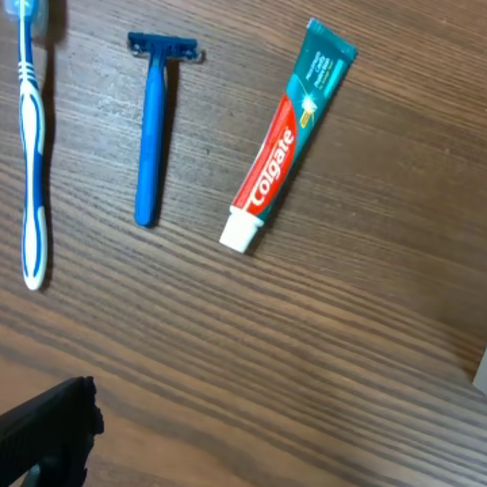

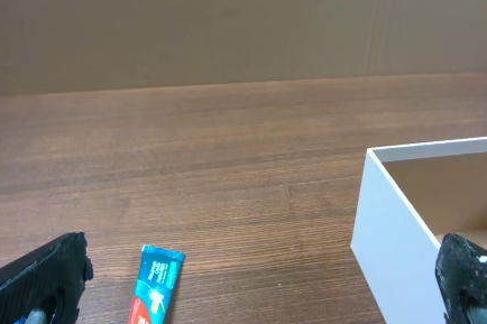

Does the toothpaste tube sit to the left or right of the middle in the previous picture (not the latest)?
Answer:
Right.
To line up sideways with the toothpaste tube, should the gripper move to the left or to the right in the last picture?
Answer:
Left.
